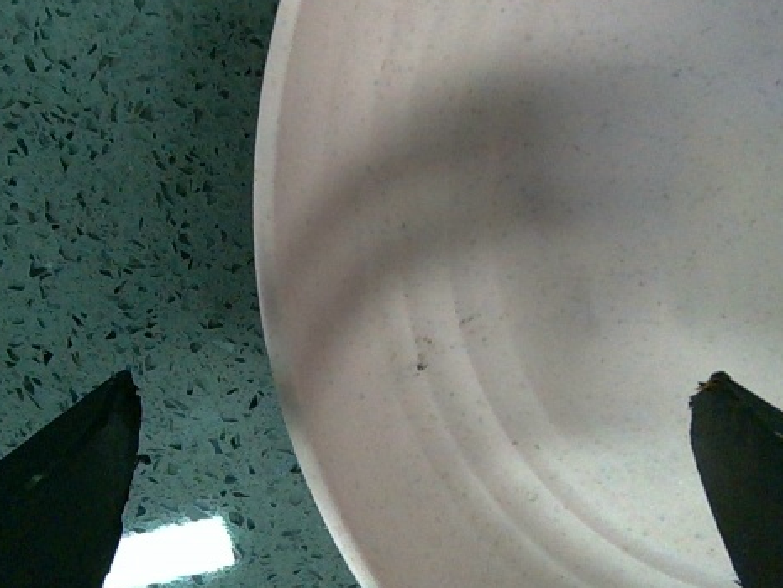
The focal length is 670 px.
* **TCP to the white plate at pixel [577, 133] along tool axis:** 3.8 centimetres
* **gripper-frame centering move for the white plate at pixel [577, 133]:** right by 3.1 centimetres, up by 2.8 centimetres
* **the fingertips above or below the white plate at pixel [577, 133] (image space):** below
